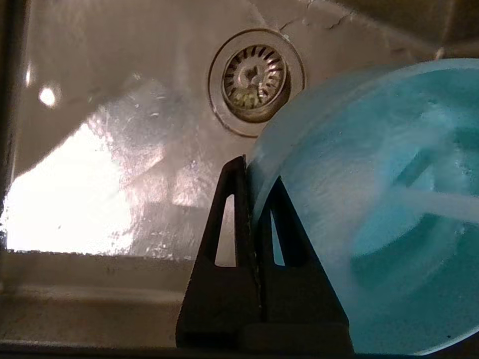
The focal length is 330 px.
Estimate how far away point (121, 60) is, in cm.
30.0
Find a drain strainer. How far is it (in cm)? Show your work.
Pixel: (255, 78)
Endpoints: (216, 115), (287, 41)
Apparent span = √((287 - 216)² + (115 - 41)²) = 103 px
True span ≈ 11.0 cm
Depth = focal length · true span / apparent span = 330 · 11.0 / 103 = 35.2 cm
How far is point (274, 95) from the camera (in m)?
0.36
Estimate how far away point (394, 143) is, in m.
0.15
